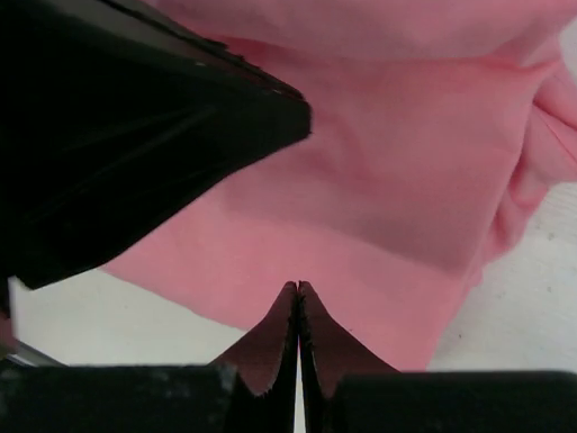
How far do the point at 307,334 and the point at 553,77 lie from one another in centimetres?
12.2

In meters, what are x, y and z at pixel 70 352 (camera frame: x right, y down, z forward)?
(-0.182, 0.114, 0.370)

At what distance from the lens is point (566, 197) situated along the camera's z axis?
0.170 m

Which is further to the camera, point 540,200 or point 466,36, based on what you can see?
point 540,200

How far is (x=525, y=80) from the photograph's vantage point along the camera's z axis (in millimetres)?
135

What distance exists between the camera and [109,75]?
0.086 metres

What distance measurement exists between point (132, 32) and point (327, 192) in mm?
107

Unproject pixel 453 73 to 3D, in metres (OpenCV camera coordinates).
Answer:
(0.055, -0.047, 0.144)

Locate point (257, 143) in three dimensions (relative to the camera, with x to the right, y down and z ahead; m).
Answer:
(-0.009, -0.020, 0.122)

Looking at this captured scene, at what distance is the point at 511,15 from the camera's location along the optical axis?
10.2 cm

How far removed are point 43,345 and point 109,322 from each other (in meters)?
0.102

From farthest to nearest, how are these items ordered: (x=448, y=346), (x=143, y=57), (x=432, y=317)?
(x=448, y=346)
(x=432, y=317)
(x=143, y=57)

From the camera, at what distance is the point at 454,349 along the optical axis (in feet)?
0.729

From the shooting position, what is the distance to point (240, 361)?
3.21 inches

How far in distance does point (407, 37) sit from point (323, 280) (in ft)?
0.374

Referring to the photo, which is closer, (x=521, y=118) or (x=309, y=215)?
(x=521, y=118)

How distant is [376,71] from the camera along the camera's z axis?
157 millimetres

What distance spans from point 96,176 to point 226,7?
61 mm

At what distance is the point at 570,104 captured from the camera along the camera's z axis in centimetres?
14.5

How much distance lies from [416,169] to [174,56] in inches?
3.86

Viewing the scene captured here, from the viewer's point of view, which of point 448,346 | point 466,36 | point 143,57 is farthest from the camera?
point 448,346

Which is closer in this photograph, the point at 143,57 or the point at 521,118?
the point at 143,57

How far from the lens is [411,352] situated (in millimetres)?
193
